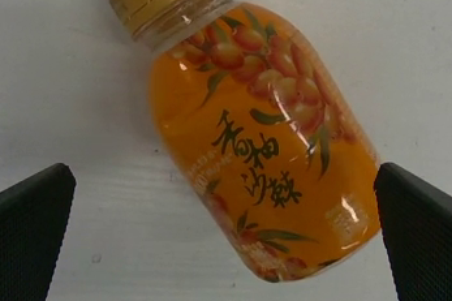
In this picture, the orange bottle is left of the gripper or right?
right
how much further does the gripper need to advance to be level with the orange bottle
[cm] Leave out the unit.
2.2
